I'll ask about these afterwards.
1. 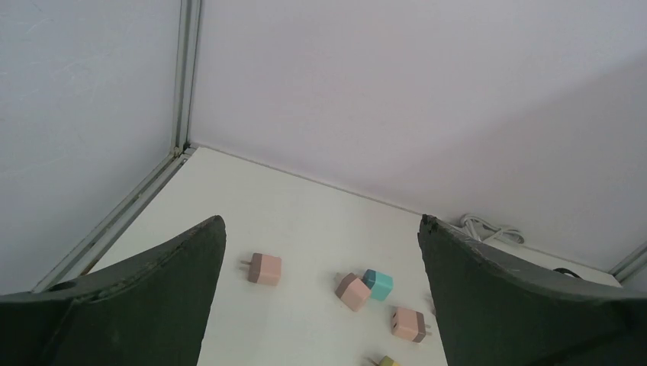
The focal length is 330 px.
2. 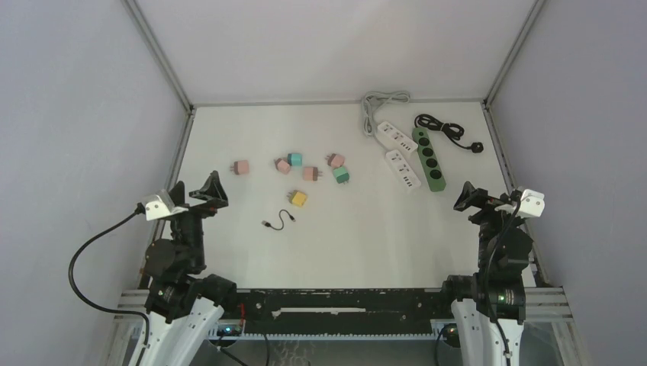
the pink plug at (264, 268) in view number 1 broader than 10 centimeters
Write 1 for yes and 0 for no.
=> 0
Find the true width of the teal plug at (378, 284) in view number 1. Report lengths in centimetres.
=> 4.9 centimeters
